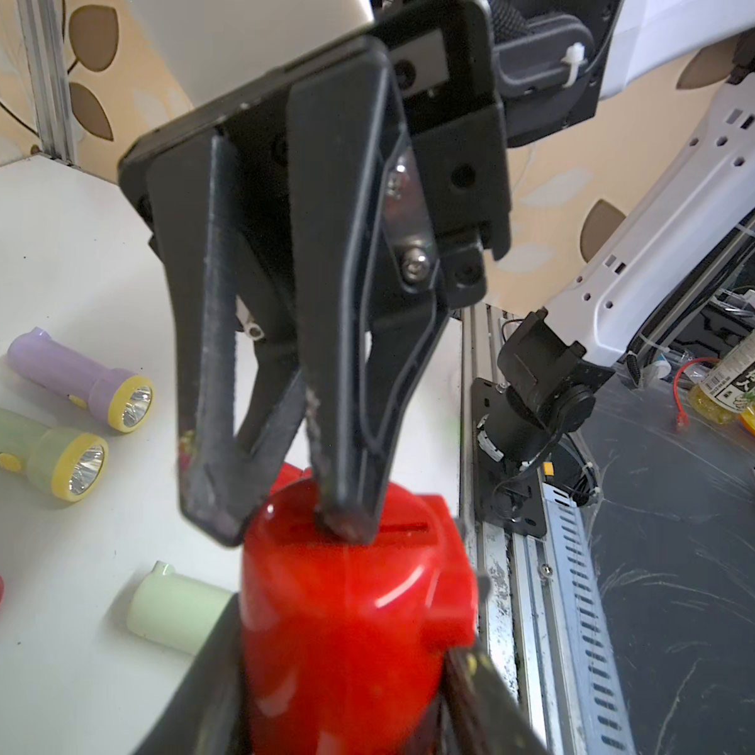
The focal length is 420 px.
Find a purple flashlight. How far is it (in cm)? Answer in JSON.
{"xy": [108, 391], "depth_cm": 33.8}
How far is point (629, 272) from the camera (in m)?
0.329
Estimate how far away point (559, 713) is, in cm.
29.7
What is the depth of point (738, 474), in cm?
55.3
